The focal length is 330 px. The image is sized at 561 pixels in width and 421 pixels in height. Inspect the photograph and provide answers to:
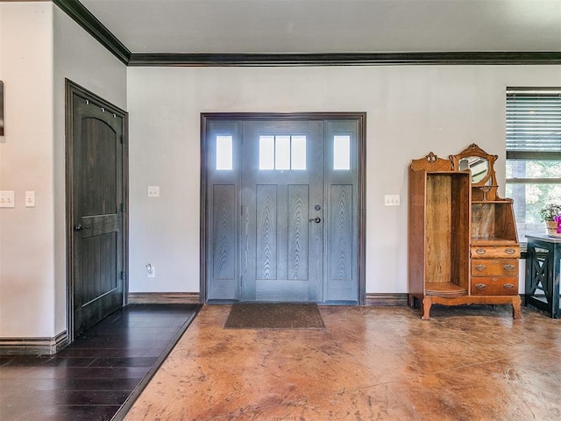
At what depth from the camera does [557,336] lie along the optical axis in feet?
8.93

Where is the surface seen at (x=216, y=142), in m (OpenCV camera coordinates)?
(-0.70, -0.75, 3.57)

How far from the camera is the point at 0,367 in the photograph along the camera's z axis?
222 centimetres

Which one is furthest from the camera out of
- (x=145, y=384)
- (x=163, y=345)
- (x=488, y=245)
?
(x=488, y=245)

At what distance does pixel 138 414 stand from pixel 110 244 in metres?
1.96

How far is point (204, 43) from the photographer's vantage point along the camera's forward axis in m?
3.24

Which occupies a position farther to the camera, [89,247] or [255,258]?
[255,258]

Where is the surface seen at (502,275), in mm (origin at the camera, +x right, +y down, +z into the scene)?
(2106, 619, 3082)

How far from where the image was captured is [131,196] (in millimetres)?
3555

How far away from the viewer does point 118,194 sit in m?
3.38

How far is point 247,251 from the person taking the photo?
3.58 metres

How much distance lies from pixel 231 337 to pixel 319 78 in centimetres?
274

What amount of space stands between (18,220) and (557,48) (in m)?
5.18

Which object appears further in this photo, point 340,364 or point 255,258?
point 255,258

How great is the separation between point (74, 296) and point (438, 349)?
2.92 metres

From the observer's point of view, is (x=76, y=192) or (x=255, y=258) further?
(x=255, y=258)

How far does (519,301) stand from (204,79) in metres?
3.87

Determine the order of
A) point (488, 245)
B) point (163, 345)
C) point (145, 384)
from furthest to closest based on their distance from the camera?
point (488, 245), point (163, 345), point (145, 384)

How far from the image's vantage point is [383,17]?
2768 mm

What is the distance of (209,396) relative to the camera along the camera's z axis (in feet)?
6.13

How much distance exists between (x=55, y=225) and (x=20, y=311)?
2.23 ft

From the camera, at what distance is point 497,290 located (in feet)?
10.1

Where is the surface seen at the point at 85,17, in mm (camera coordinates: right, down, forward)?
(-1627, -1612, 2713)
